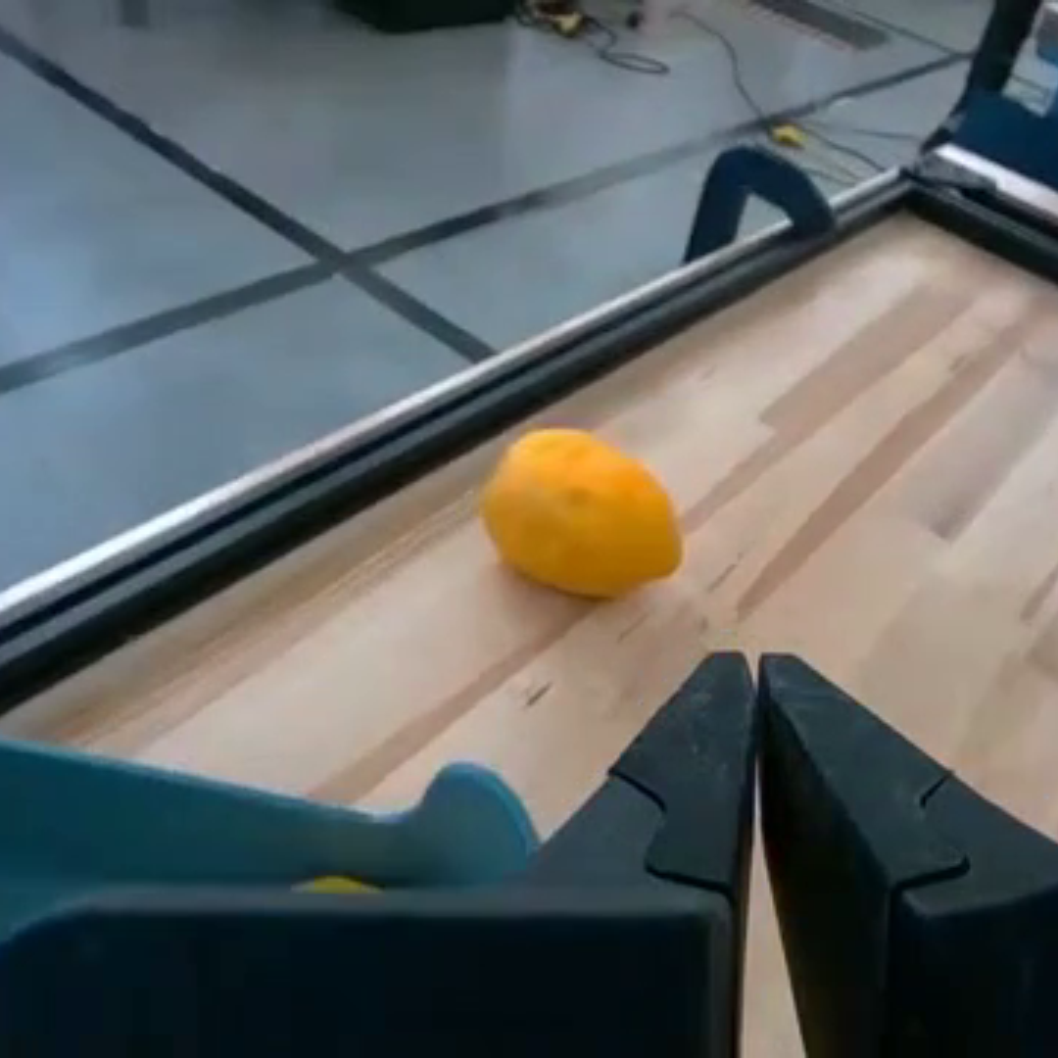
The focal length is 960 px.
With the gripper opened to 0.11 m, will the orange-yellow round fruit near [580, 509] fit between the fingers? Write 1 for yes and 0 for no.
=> 1
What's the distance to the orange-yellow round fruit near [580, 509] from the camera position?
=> 0.335 m
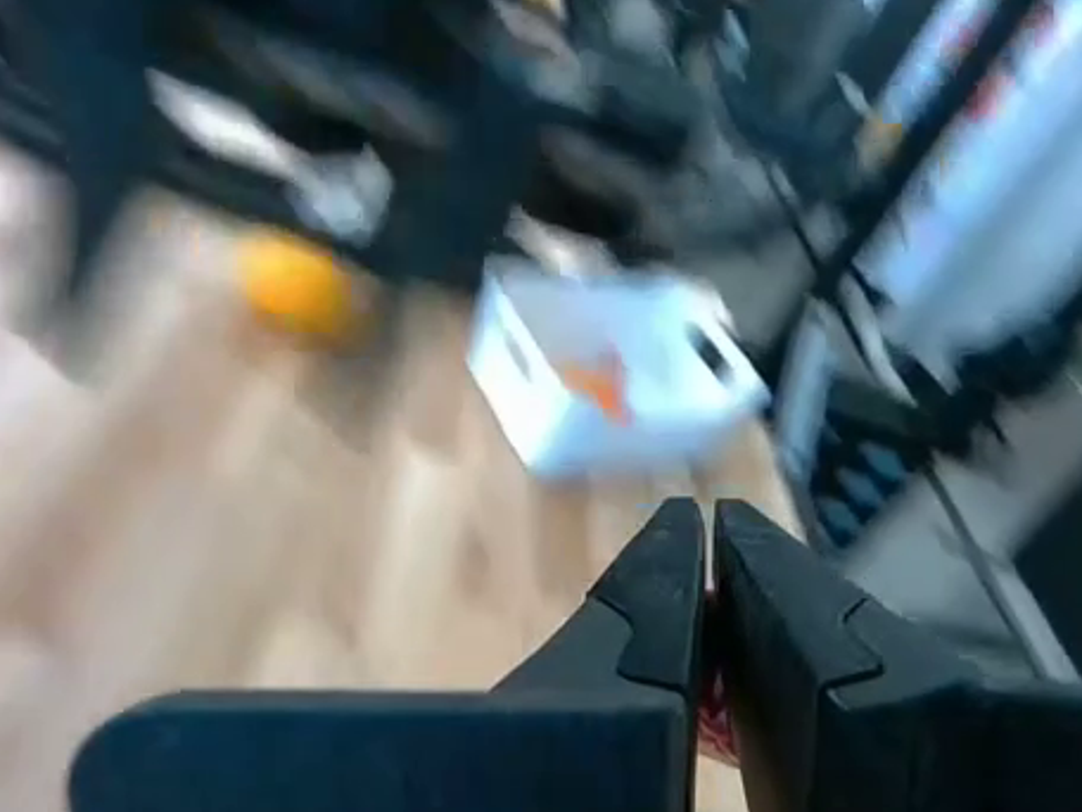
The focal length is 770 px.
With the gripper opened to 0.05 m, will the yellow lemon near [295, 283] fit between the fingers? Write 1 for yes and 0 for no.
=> 0
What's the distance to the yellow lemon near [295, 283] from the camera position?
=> 0.516 m
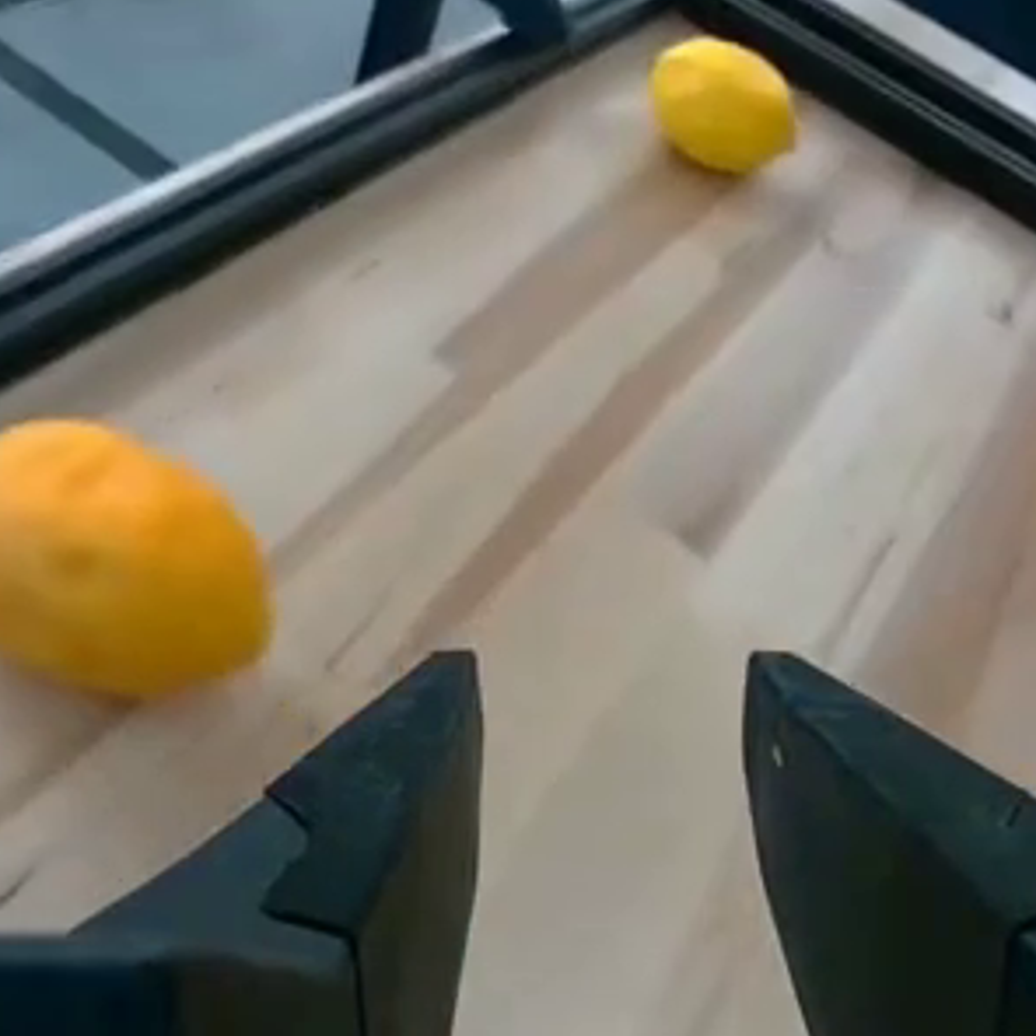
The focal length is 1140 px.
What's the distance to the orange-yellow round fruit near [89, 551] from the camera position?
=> 0.233 m
